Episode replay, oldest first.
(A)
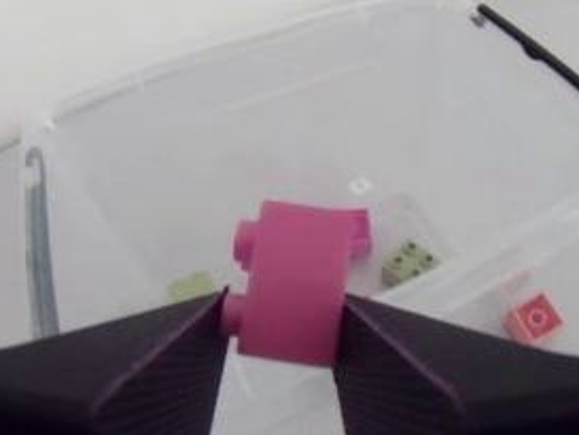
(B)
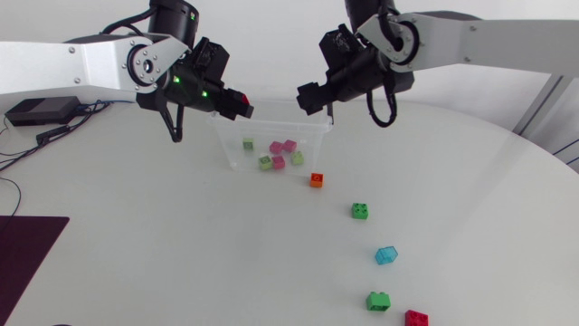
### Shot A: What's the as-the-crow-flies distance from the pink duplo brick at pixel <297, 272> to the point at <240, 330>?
17 millimetres.

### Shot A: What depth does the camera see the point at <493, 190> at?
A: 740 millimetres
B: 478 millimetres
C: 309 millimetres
C

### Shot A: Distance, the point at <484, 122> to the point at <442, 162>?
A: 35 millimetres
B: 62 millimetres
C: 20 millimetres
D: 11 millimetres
B

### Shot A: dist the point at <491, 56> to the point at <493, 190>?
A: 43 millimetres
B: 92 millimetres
B

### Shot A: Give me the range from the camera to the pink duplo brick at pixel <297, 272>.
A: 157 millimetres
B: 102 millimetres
B

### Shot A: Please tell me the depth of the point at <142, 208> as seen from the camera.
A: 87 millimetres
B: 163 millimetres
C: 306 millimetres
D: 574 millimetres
C

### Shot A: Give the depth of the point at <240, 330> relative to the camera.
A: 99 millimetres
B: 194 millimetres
A

